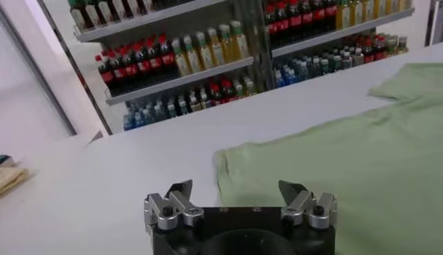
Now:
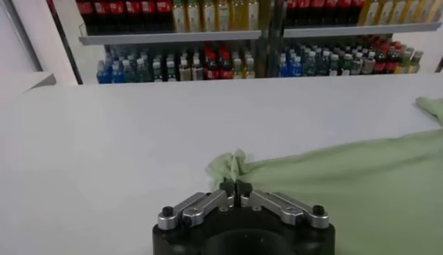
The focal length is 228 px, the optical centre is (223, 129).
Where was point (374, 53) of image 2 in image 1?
[360, 49]
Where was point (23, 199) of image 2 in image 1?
[111, 204]
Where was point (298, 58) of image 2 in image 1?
[292, 71]
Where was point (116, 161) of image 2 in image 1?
[160, 172]
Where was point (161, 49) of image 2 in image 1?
[172, 93]
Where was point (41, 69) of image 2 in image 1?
[75, 133]
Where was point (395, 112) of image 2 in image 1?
[355, 95]
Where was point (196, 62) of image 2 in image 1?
[203, 97]
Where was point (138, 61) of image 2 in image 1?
[155, 107]
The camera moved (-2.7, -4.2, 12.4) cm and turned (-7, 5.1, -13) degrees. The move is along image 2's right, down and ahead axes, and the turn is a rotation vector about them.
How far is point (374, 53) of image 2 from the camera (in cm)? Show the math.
In image 1: (360, 49)
Lens distortion: small
Corrected for the turn = (360, 49) rotated by (7, -5.1, 13) degrees = (356, 53)
Disparity in x = 356 − 374 = -18 px
Pixels from centre = 356 − 223 = 133 px
Depth = (focal length × move right − pixels from centre × move ahead) / disparity = (228 × (-2.7) − 133 × 12.4) / (-18) = (-615.6 − 1649.2) / (-18) = -2264.8 / (-18) = 125.8 cm
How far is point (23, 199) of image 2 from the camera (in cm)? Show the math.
In image 1: (111, 204)
Lens distortion: small
Corrected for the turn = (111, 204) rotated by (7, -5.1, 13) degrees = (77, 148)
Disparity in x = 77 − 23 = 54 px
Pixels from centre = 77 − 223 = -146 px
Depth = (focal length × move right − pixels from centre × move ahead) / disparity = (228 × (-2.7) − (-146) × 12.4) / 54 = (-615.6 − (-1810.4)) / 54 = 1194.8 / 54 = 22.1 cm
